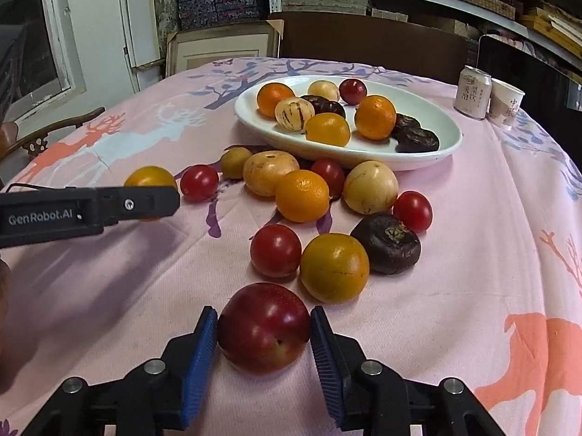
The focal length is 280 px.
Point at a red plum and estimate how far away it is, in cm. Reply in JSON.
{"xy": [264, 328], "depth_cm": 10.7}
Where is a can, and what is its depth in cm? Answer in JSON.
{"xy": [473, 92], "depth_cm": 33.8}
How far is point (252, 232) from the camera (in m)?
0.196
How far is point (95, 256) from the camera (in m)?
0.186
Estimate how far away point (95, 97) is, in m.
1.053
